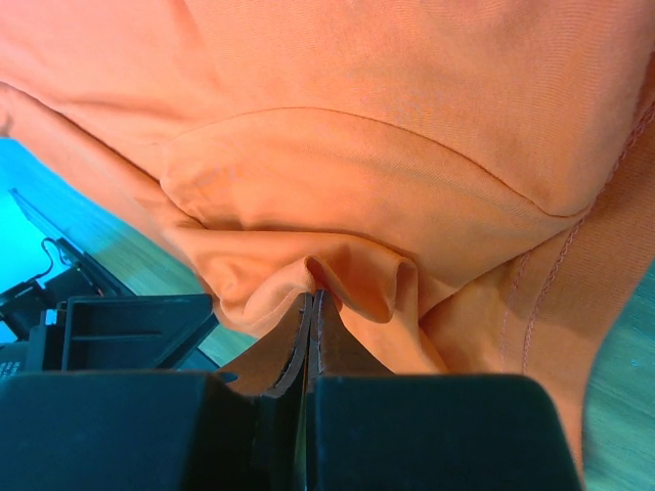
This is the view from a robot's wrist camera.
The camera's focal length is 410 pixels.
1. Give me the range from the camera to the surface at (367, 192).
14.6 cm.
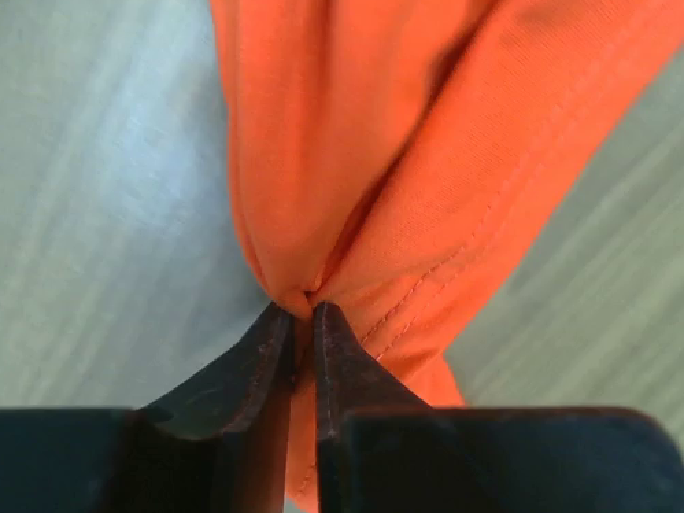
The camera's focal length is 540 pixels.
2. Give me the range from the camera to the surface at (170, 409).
7.4 cm.
